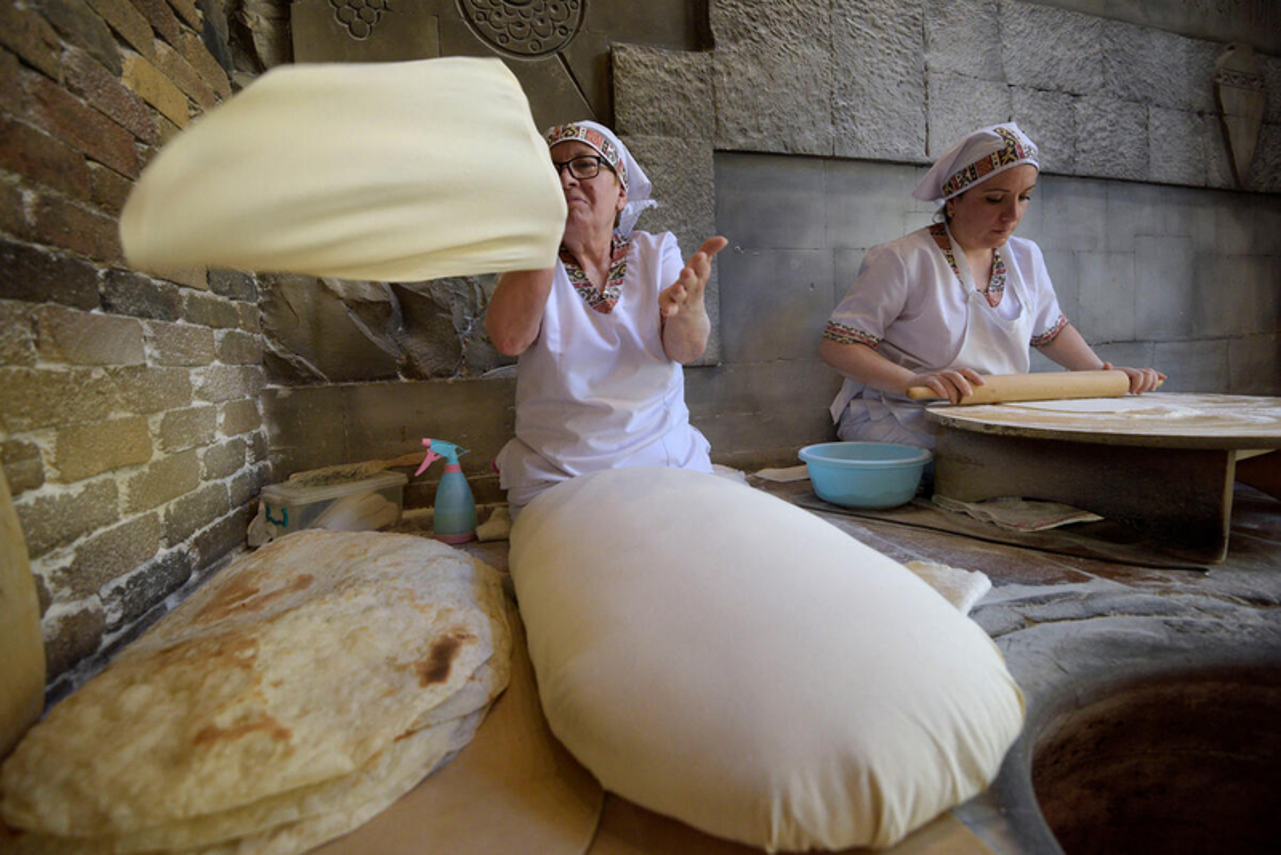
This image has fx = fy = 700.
Looking through the camera, the blue plastic bowl is about 5ft away.
Of the two objects, the blue plastic bowl and the rolling pin, the larger is the rolling pin.
